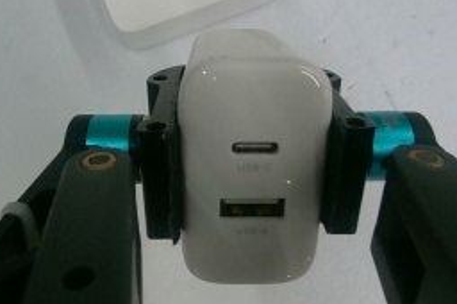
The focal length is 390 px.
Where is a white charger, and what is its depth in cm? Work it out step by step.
Pixel: (254, 102)
Opposite edges: (182, 157), (324, 157)
Apparent size = 324 - 182 = 142 px
Physical size ≈ 3.2 cm
Distance = focal length * physical size / apparent size = 390 * 3.2 / 142 = 8.8 cm
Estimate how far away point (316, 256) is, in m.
0.20
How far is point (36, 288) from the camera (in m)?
0.05
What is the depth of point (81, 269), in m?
0.05
